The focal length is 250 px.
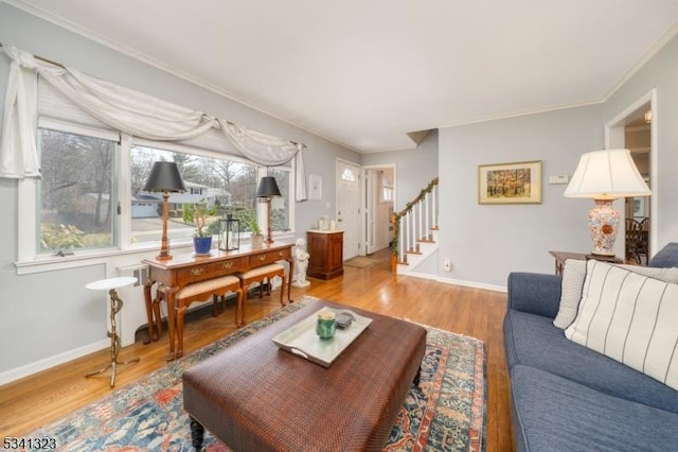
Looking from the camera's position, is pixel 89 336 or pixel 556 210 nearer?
pixel 89 336

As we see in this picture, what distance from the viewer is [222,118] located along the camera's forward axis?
2.92 m

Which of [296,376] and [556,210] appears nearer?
[296,376]

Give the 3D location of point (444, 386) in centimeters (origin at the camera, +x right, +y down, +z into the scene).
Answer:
(70, 107, 164)

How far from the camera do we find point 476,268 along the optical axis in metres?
3.80

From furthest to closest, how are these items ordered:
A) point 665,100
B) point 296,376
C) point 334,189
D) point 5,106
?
point 334,189
point 665,100
point 5,106
point 296,376

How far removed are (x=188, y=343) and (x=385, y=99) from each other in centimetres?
338

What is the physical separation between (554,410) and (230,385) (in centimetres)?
124

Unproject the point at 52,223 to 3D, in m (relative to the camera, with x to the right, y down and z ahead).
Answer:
(-2.19, -0.02, 1.88)

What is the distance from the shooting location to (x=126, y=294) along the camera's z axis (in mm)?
2123

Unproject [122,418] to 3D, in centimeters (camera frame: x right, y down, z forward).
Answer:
(-121, 107, 137)

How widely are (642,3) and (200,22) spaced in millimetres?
3086

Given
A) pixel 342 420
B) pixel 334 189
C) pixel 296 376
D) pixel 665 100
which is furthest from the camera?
pixel 334 189

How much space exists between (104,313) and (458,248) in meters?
4.33

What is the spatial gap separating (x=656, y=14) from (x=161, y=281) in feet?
13.8

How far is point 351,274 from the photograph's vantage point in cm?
450

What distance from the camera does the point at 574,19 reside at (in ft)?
5.87

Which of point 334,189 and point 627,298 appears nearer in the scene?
point 627,298

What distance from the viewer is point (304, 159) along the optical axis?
165 inches

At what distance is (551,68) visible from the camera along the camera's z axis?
94.5 inches

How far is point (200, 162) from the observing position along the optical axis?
9.25 ft

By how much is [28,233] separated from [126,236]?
0.55 m

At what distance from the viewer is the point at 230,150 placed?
3.02 m
